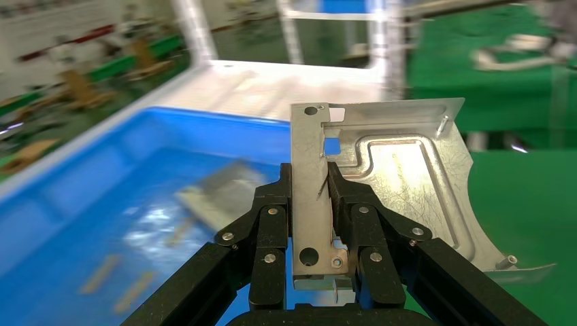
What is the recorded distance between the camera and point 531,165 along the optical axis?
0.72 meters

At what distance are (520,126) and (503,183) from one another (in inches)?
32.07

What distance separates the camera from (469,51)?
4.664 ft

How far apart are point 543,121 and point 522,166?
76.0 cm

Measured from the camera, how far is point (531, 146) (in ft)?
4.40

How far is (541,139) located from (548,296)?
112.7cm

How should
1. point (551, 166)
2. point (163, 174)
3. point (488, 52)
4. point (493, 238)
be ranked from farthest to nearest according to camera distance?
point (488, 52)
point (551, 166)
point (493, 238)
point (163, 174)

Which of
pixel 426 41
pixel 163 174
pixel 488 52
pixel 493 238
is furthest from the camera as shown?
pixel 426 41

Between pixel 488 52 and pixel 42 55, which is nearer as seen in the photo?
pixel 488 52

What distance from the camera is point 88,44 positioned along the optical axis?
3.66 metres

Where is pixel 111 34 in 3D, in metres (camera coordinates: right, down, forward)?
(-2.317, -1.719, 3.819)

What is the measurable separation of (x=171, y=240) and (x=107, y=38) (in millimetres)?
4443

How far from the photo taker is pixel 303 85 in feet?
2.14

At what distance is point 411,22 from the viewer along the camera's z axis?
2357 millimetres

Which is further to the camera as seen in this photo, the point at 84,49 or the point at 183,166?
the point at 84,49

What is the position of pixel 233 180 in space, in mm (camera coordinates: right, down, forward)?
(-77, 19, 414)

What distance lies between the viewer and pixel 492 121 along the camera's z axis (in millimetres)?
1309

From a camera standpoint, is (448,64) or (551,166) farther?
(448,64)

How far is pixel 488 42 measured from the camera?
144.5 cm

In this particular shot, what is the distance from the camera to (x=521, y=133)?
4.316ft

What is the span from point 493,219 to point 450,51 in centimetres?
117.9

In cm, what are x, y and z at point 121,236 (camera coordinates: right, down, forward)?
(-21.0, 8.8, 36.8)

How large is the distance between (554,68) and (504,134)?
0.31 metres
